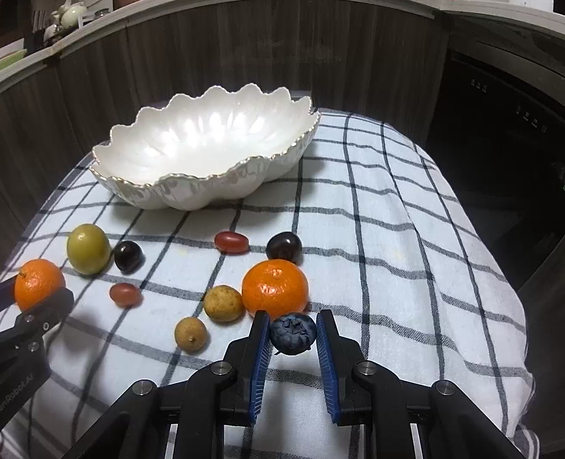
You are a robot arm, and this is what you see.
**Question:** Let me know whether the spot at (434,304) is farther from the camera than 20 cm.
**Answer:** no

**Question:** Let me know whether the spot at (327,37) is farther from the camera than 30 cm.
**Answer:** yes

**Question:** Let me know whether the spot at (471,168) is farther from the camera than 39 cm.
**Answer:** yes

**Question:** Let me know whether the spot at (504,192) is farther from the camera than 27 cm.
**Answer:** yes

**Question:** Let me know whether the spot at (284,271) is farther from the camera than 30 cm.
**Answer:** no

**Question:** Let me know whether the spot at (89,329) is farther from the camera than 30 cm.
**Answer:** no

